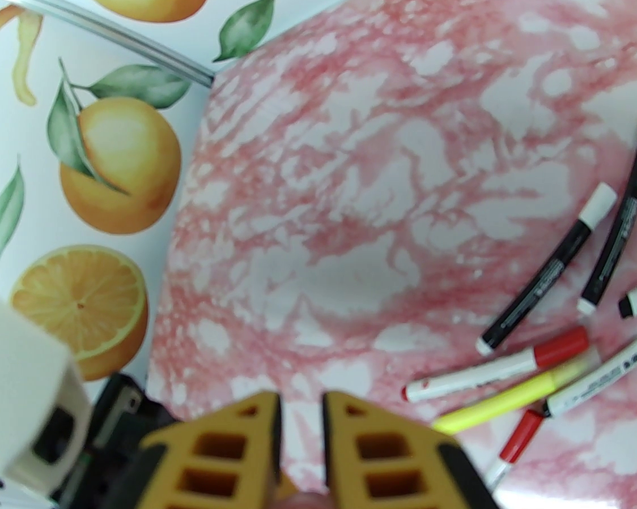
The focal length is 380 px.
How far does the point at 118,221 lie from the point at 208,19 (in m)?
0.421

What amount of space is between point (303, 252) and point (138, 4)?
55.9 cm

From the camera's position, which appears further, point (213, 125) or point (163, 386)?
point (213, 125)

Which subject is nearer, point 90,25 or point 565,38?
point 565,38

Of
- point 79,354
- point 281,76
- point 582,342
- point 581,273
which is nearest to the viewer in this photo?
point 582,342

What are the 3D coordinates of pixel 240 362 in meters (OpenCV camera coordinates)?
(-0.092, 0.130, 0.434)

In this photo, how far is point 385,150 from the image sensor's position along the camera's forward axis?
349 mm

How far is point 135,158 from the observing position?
2.207ft

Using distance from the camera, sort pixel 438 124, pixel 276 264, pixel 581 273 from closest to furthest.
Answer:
pixel 581 273, pixel 438 124, pixel 276 264

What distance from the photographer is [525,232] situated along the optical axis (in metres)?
0.241

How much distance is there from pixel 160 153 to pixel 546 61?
70.4cm

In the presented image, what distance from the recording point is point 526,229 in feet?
0.789

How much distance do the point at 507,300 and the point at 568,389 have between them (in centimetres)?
8.3

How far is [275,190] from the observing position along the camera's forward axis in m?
0.456

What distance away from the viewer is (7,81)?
0.451 metres

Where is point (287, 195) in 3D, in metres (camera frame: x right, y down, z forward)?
(-0.037, -0.069, 0.439)

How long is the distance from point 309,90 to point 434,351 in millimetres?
356

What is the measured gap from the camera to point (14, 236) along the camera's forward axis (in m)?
0.505

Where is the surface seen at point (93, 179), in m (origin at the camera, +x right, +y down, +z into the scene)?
(-0.427, -0.135, 0.615)

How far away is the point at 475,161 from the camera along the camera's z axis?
0.280m

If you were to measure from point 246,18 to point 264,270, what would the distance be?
0.451 m

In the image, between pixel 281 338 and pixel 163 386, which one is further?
pixel 163 386

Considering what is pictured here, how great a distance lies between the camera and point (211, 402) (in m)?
0.459
